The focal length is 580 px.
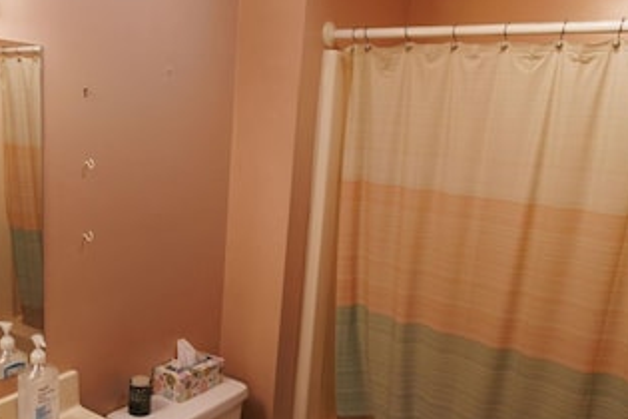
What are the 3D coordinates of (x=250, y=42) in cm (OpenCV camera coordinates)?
(-23, -55, 199)

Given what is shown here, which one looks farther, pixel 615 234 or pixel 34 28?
pixel 615 234

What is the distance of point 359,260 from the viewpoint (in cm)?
218

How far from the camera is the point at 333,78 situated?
2.07m

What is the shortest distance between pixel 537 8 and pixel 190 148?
148cm

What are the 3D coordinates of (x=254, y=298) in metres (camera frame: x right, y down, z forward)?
(-0.22, 0.32, 2.06)

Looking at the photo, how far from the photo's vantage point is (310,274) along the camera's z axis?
7.10 ft

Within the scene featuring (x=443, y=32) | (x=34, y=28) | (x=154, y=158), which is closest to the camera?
(x=34, y=28)

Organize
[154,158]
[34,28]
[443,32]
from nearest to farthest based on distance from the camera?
[34,28] < [154,158] < [443,32]

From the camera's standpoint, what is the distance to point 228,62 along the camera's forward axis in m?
1.97

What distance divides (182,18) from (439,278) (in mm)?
1193

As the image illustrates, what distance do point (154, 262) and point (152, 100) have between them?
0.49 meters

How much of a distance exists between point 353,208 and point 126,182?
34.6 inches

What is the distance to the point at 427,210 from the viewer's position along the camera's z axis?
82.0 inches

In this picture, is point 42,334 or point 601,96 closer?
point 42,334

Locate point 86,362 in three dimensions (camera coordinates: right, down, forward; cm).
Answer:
(-64, 43, 152)

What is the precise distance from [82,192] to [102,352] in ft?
1.56

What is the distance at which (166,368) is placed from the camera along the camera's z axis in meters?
1.79

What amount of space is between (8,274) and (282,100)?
1.05 metres

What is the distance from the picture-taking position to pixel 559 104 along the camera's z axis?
1.90 m

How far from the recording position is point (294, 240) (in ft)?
6.70

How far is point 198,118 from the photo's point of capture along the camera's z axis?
1.86 metres

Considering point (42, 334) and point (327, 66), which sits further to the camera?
point (327, 66)
